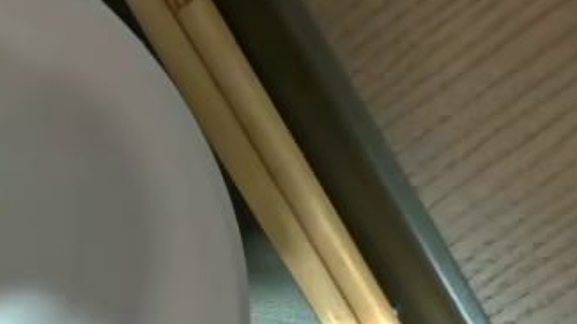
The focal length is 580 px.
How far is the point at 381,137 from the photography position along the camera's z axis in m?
0.13

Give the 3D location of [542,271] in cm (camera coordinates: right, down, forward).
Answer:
(6.0, 2.6, 14.2)

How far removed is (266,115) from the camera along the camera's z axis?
0.12 metres

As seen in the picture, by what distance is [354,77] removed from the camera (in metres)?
0.13

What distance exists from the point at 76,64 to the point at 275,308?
0.223ft

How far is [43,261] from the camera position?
0.395 feet

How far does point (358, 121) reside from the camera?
12.7cm

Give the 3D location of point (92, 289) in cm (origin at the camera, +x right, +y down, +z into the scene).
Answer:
(-4.3, 2.8, 12.2)

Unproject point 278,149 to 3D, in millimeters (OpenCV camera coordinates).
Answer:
(-2, -3, 120)

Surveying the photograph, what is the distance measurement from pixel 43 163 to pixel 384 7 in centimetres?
8.1

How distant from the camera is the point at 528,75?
135 millimetres

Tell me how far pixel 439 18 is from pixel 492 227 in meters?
0.05

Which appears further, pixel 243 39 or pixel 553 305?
pixel 553 305

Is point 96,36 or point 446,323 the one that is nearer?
point 96,36

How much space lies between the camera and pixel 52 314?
12.1 centimetres

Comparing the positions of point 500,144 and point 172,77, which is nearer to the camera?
point 172,77

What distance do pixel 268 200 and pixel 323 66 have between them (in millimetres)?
31

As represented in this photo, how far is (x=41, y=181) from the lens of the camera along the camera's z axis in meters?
0.12

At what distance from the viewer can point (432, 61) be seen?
0.13 meters

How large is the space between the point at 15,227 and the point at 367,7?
9.0 cm

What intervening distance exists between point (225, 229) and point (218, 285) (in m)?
0.01
